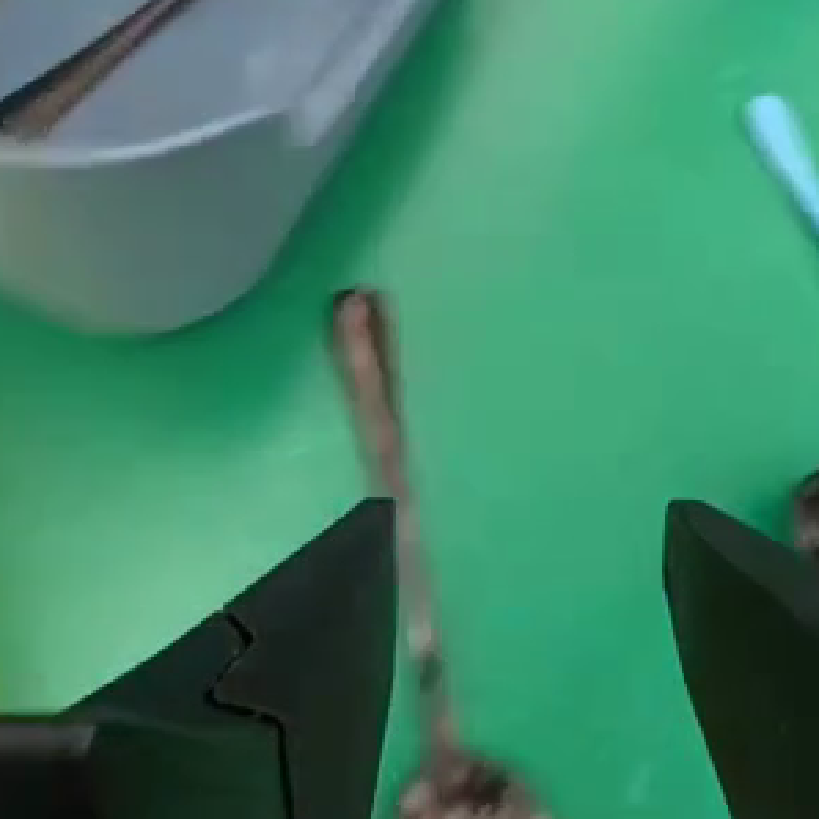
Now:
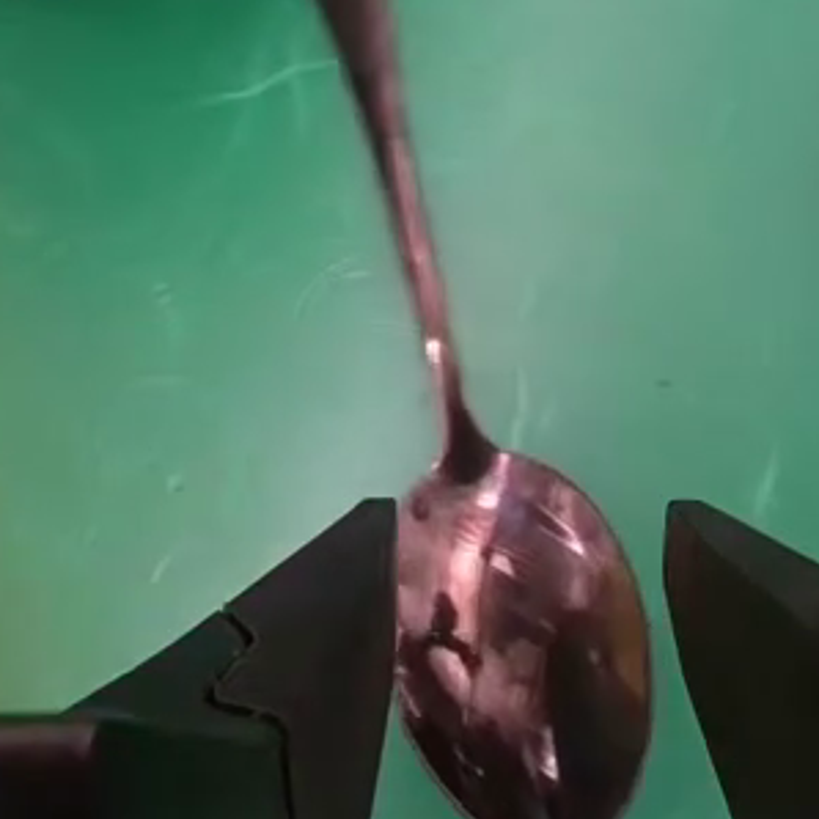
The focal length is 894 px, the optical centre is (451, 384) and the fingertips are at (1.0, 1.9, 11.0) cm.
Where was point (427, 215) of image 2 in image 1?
[426, 567]
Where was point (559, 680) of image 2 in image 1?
out of view
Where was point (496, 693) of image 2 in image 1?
out of view
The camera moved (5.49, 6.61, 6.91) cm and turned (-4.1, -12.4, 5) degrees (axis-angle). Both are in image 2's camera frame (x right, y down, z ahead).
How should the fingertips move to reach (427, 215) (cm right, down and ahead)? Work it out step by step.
Match in image 1: (426, 567)
Lens distortion: small
Corrected for the turn = (426, 567) rotated by (4.1, 12.4, -5) degrees = (634, 497)
Shift in y = 497 - 215 = 282 px
Pixels from centre = 497 - 384 = 113 px
Depth = (focal length * move down - pixels from centre * move ahead) / shift = (894 * 6.61 - 113 * 6.91) / 282 = (5909.34 - 780.83) / 282 = 5128.51 / 282 = 18.2 cm
Right of the camera = (x - centre x) * depth / focal length = (427 - 451) * 18.2 / 894 = -0.5 cm
Down from the camera = (y - centre y) * depth / focal length = (215 - 384) * 18.2 / 894 = -3.4 cm
Offset = (right, down, depth) - fingertips = (-0.5, -3.4, 18.2) - (1.0, 1.9, 11.0) = (-1.5, -5.3, 7.2) cm
Is that point where the fingertips would close? no
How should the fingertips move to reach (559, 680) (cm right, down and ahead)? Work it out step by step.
Match in image 1: out of view, so can't triangulate
Depth by eye ≈ 13.8 cm
Right of the camera = (x - centre x) * depth / focal length = (559 - 451) * 13.8 / 894 = 1.7 cm
Down from the camera = (y - centre y) * depth / focal length = (680 - 384) * 13.8 / 894 = 4.6 cm
Offset = (right, down, depth) - fingertips = (1.7, 4.6, 13.8) - (1.0, 1.9, 11.0) = (0.7, 2.7, 2.8) cm
Is that point where the fingertips would close? no
